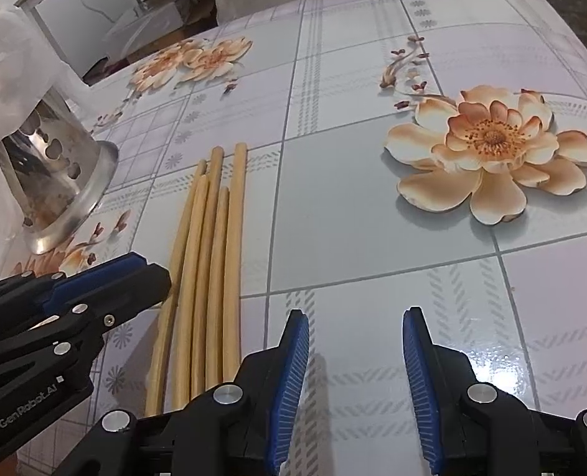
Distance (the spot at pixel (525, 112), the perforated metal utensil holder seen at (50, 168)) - 31.1 centimeters
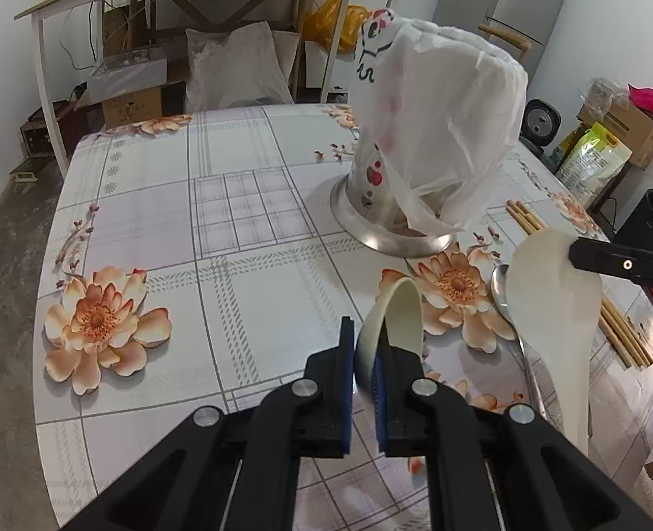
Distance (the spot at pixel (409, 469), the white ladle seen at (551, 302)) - 12.7 centimeters
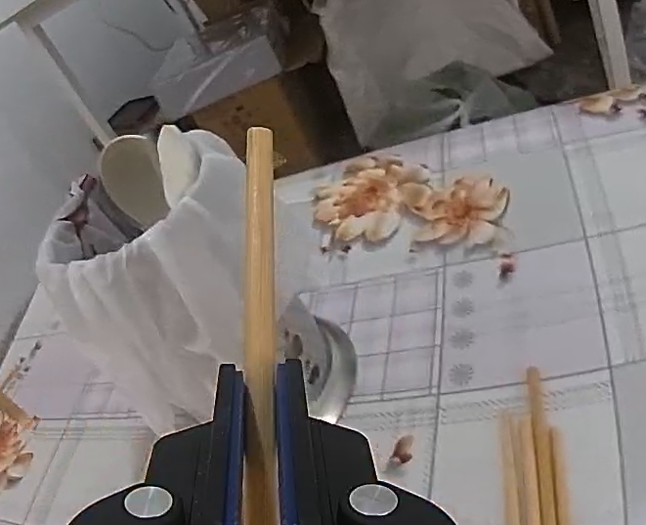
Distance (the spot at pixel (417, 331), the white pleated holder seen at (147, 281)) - 18.3 centimeters
